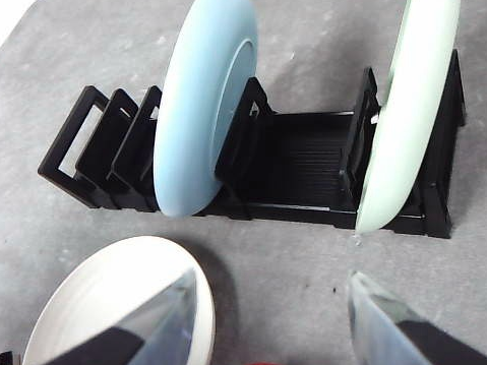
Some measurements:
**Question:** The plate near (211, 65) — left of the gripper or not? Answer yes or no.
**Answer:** Yes

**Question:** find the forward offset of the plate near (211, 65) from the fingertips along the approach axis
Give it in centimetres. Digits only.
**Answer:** 20.0

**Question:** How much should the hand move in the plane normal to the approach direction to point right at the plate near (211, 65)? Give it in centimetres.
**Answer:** 4.0 to the left, then 4.3 up

